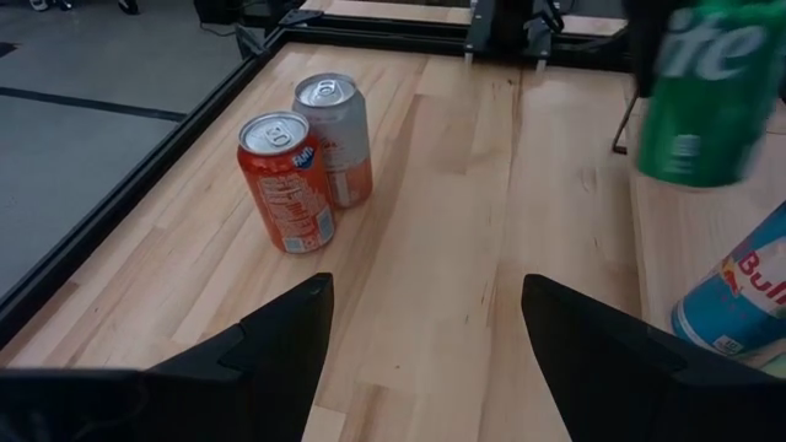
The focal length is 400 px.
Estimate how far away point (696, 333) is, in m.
0.25
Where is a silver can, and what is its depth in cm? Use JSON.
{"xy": [334, 138], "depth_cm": 34.9}
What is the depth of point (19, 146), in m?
1.93
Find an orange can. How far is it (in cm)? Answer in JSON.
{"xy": [285, 181], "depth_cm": 30.3}
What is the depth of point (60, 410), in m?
0.04
